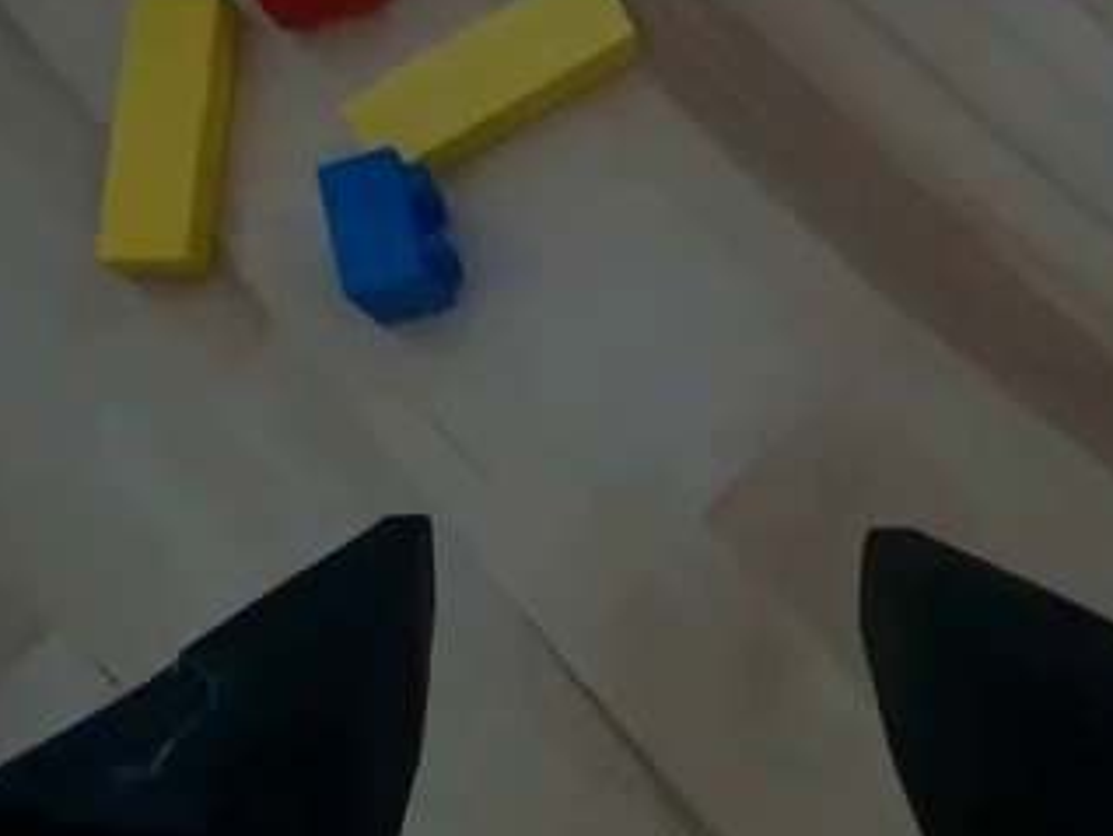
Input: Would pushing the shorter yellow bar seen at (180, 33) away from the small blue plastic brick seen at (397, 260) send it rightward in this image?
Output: No.
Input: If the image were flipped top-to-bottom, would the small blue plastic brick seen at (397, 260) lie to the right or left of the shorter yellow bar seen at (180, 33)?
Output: Right.
